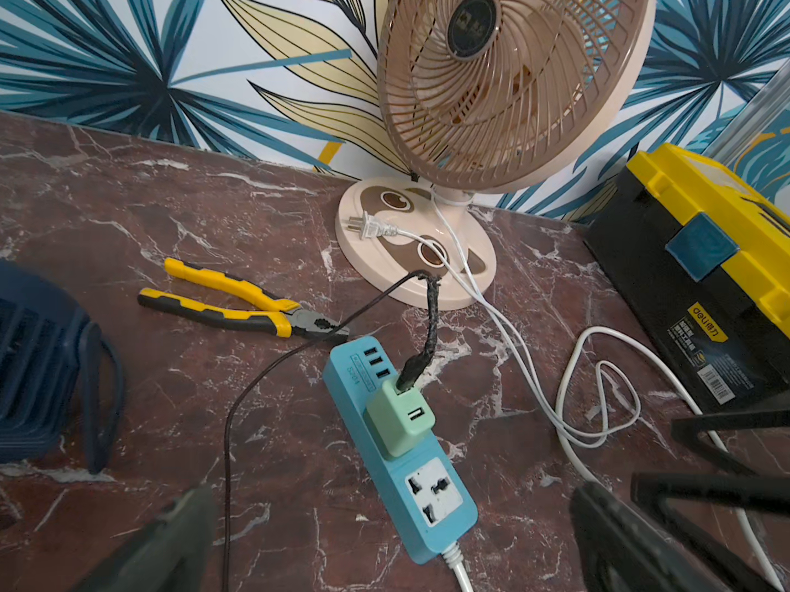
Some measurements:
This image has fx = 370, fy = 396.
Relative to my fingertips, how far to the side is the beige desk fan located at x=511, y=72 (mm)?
right by 96 mm
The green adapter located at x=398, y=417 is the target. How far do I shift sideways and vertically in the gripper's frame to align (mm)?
right by 4 mm, down by 93 mm
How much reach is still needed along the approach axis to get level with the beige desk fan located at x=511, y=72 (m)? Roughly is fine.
0.28 m
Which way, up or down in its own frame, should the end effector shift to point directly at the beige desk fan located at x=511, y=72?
up
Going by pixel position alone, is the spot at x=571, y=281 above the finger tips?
yes
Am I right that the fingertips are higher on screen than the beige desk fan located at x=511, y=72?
no
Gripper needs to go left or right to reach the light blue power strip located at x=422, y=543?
right
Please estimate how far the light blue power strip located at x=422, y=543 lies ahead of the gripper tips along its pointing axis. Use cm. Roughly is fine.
9 cm
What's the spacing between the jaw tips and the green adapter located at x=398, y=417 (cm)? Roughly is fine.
15 cm
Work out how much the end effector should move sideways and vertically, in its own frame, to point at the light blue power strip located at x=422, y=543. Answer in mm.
right by 21 mm, down by 165 mm
